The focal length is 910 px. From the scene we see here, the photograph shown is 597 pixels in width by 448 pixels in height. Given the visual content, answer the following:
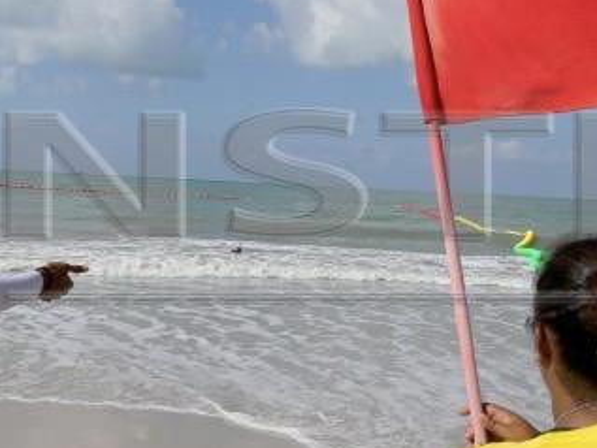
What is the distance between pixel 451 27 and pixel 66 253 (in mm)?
17958

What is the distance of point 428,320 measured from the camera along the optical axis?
1236cm

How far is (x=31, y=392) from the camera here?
25.2 ft

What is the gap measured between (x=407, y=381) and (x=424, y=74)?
6.81m

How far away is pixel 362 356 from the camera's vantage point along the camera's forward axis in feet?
32.0

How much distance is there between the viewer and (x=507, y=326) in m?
12.1

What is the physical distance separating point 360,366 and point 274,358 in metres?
0.91

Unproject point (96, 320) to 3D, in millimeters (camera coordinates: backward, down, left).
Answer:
(-10912, 1170, 2436)

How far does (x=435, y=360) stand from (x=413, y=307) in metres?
3.93

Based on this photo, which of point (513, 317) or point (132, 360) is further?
point (513, 317)

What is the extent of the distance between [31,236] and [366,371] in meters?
16.8

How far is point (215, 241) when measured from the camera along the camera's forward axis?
2325 cm

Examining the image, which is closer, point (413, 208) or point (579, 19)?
point (579, 19)

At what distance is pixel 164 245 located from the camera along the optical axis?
21881 mm

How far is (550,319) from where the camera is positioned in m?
1.66

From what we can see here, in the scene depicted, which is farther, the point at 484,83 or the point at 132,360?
the point at 132,360

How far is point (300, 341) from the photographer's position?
10411 millimetres

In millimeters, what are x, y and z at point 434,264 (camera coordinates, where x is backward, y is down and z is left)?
(-20400, 899, -2993)

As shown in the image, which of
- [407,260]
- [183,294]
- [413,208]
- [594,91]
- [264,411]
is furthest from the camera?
[413,208]

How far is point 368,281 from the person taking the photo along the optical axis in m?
17.4

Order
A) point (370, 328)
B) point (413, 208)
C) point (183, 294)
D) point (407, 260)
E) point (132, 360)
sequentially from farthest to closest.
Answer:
point (413, 208), point (407, 260), point (183, 294), point (370, 328), point (132, 360)

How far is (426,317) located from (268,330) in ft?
8.95

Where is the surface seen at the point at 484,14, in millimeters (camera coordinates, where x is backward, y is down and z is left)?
(-2311, -529, -468)
